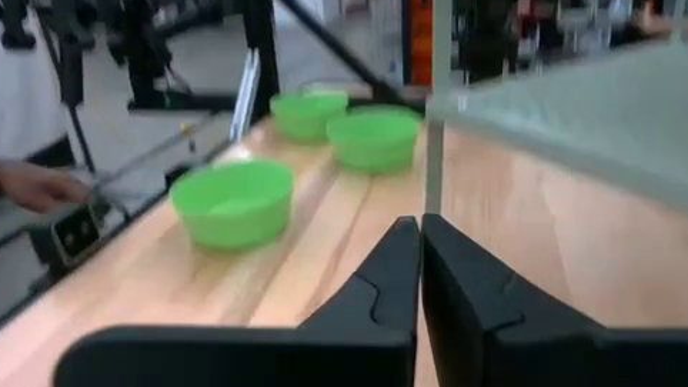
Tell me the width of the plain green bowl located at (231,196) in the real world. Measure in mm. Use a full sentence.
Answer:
The plain green bowl located at (231,196) measures 101mm across.
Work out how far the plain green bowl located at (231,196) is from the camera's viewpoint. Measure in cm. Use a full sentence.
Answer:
Relative to the camera, the plain green bowl located at (231,196) sits at a depth of 51.1cm.
